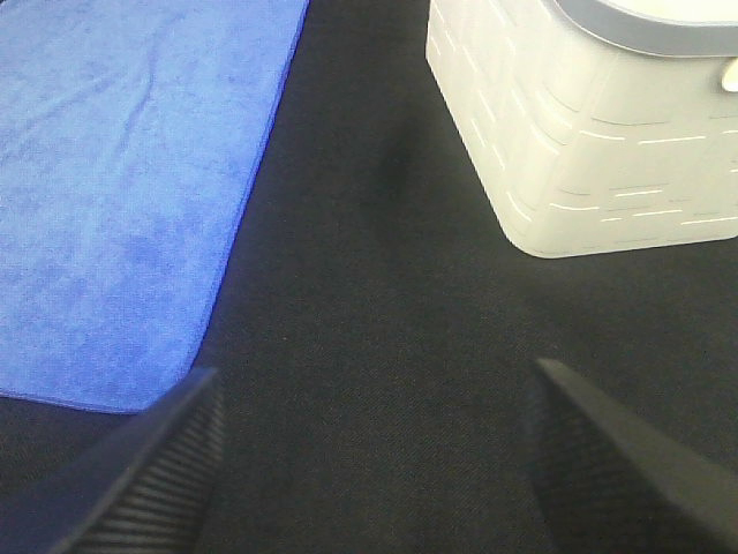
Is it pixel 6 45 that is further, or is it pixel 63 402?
pixel 6 45

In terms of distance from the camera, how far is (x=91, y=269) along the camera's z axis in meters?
0.407

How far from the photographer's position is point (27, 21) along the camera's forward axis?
0.593 m

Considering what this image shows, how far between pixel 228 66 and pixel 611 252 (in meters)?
0.391

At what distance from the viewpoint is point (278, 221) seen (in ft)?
1.473

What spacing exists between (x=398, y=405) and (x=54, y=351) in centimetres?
21.9

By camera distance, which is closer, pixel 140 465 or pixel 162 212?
pixel 140 465

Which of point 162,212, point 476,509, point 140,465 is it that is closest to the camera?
point 140,465

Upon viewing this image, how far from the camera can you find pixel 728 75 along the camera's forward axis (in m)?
0.292

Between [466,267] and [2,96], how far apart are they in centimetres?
43.5

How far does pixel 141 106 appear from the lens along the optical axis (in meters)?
0.521

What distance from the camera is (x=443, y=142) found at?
52.1 centimetres

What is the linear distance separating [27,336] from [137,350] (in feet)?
0.233

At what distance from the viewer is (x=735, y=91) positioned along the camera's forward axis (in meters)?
0.310

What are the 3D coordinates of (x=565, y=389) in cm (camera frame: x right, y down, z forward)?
(3.5, 2.4, 10.3)

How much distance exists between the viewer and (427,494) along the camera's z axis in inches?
12.85

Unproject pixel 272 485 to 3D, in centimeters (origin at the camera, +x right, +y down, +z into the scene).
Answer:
(-5.4, 12.8, 32.5)

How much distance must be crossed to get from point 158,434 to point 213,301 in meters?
0.317

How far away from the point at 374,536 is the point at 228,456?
0.093 m

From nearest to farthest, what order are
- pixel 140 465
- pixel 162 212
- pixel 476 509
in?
pixel 140 465
pixel 476 509
pixel 162 212

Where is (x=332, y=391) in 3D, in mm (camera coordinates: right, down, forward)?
(-23, 84, 361)

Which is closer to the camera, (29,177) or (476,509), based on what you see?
(476,509)

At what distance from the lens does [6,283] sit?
39.6 centimetres
